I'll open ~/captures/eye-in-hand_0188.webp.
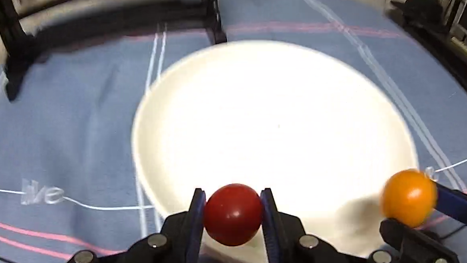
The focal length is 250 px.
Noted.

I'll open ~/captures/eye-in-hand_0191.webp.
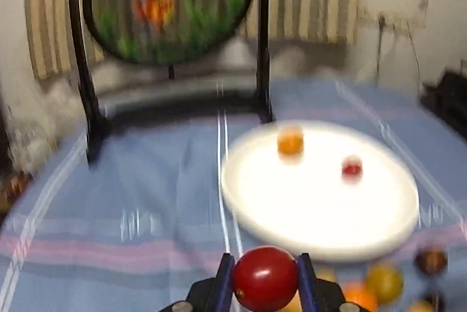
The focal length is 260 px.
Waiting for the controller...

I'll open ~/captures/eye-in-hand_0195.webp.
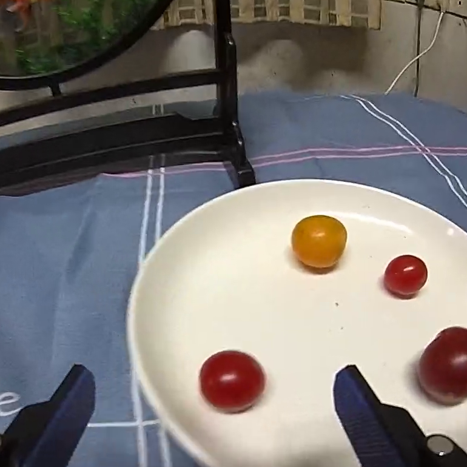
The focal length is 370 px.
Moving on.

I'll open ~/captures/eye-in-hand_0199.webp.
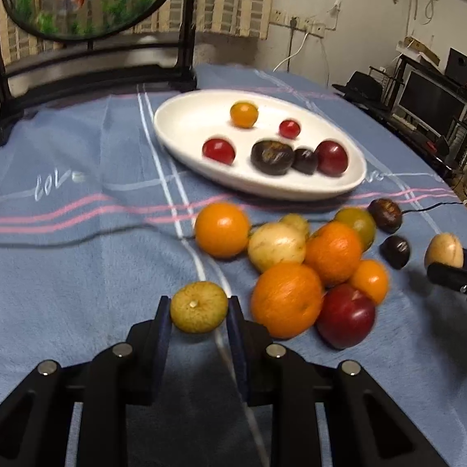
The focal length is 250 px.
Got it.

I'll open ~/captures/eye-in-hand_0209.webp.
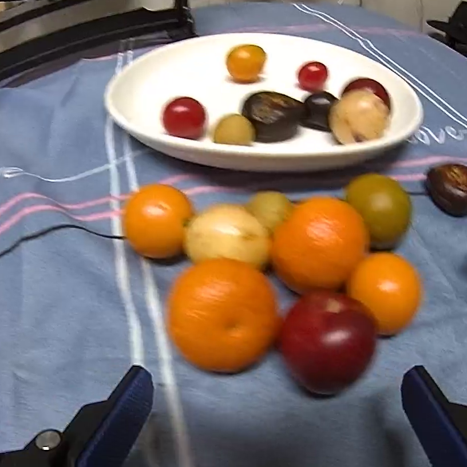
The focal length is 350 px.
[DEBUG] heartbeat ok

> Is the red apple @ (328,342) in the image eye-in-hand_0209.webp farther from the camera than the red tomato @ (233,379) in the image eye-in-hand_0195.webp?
No.
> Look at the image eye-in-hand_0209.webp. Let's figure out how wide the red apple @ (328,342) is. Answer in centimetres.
3.7
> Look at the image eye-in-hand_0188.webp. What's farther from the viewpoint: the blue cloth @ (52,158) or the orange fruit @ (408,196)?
blue cloth
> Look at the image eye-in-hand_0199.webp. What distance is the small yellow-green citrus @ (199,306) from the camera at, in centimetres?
10.5
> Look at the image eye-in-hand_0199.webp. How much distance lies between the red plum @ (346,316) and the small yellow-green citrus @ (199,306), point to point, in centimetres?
8.5
